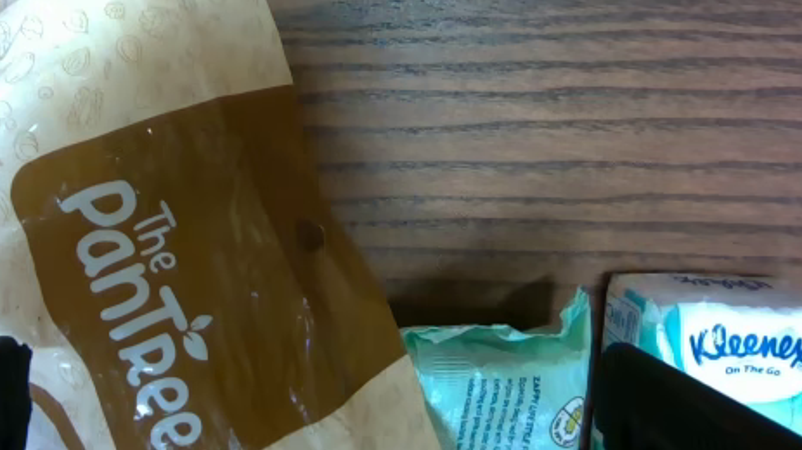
To be level with the small tissue pack near x=721, y=348, the gripper must still advance 3.4 cm.
Relative to my fingers, the small tissue pack near x=721, y=348 is on my right.
